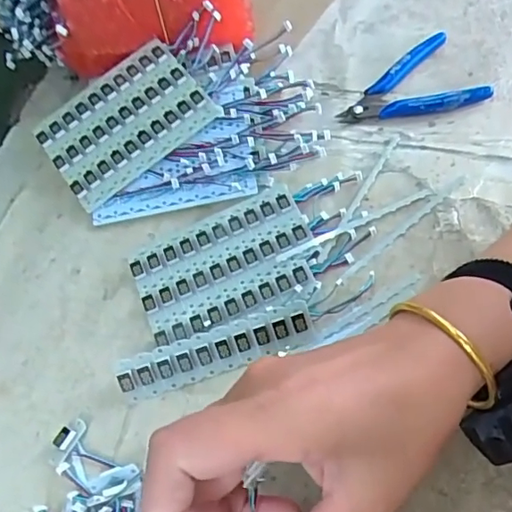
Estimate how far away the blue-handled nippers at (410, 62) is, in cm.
44.1
